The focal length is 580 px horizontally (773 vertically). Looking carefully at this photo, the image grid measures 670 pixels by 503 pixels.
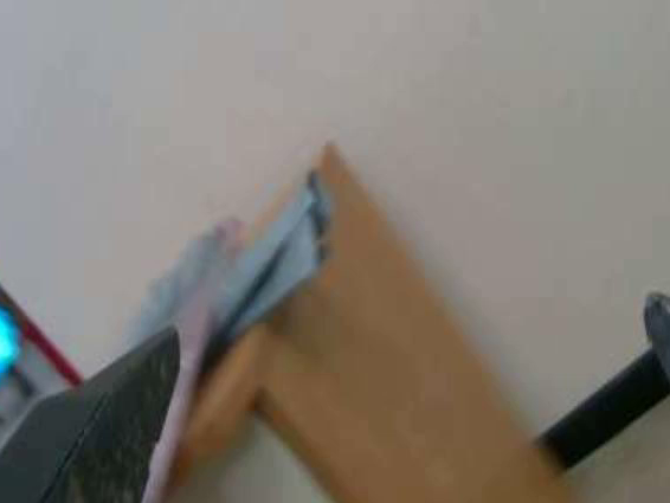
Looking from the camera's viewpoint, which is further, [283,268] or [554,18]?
[554,18]

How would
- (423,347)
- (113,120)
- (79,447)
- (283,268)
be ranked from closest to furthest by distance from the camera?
(79,447) → (283,268) → (423,347) → (113,120)

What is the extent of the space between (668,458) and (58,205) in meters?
0.75

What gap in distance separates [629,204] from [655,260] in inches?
2.69

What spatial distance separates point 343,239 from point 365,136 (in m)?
0.17

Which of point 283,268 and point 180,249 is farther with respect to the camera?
point 180,249

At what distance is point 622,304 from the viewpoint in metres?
0.69

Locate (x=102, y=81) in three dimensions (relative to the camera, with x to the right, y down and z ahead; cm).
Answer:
(-25.7, -14.2, 66.0)

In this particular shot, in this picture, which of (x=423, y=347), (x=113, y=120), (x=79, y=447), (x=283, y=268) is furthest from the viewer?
(x=113, y=120)

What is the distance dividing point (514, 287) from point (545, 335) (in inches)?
2.66

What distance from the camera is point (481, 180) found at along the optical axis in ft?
2.15

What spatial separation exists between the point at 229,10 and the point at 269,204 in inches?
6.49

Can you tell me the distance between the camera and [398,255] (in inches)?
23.86

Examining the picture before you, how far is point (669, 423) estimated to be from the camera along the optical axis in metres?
0.67

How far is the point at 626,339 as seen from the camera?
70.3cm

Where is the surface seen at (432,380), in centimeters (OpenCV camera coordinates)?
(8.8, 8.6, 51.0)

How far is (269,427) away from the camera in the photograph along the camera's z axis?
32.5cm

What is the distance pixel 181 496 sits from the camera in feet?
1.16

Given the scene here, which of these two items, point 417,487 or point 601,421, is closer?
point 417,487

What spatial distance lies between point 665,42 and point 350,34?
334 millimetres

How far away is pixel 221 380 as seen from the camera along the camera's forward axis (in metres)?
0.33

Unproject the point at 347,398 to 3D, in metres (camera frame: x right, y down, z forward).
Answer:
(0.009, 0.073, 0.380)

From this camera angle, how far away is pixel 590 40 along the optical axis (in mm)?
601
